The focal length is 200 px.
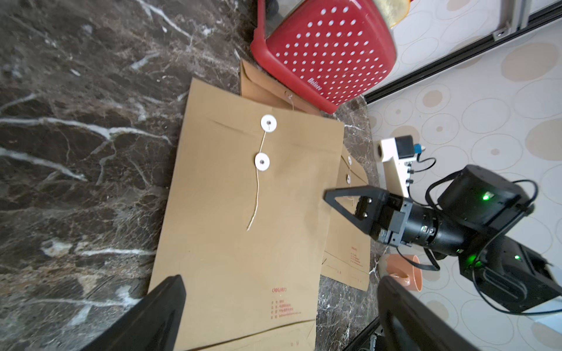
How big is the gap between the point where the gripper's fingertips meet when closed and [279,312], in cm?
23.3

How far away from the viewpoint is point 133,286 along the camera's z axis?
18.8cm

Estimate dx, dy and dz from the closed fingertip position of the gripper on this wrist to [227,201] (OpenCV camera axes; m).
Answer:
(-0.067, -0.018, 0.165)

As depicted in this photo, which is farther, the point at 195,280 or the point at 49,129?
the point at 195,280

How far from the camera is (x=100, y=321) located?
0.168 metres

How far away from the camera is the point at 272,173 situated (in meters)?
0.297

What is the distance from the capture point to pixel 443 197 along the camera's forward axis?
0.910 feet

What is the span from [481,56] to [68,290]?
3.490ft

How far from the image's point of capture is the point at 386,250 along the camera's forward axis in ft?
2.181

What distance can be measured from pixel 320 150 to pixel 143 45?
0.865 ft

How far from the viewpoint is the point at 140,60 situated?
0.231m

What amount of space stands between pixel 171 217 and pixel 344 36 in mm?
355

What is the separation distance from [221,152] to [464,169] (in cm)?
33.0

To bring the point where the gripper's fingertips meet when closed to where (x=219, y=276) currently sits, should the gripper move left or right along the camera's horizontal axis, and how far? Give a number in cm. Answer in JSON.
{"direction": "left", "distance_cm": 7.2}

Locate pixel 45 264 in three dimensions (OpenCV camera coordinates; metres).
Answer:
(-0.183, 0.065, 0.154)

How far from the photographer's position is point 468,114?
0.645 meters

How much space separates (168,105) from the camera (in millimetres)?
244

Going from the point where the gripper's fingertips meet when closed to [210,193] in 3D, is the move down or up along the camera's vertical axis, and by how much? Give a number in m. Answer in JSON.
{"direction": "up", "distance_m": 0.029}

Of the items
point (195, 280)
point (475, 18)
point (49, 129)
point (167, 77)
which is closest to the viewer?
point (49, 129)

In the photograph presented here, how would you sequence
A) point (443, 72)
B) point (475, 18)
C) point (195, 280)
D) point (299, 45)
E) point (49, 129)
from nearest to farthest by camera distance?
point (49, 129) → point (195, 280) → point (299, 45) → point (475, 18) → point (443, 72)

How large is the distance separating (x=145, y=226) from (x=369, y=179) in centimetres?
65.2

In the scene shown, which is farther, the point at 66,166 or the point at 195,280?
the point at 195,280

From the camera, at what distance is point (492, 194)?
232mm

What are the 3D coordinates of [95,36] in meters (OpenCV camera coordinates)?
(-0.190, -0.136, 0.204)

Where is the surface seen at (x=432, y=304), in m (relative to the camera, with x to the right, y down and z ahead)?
(0.512, 0.401, 0.650)

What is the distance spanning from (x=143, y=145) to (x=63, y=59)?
0.094 m
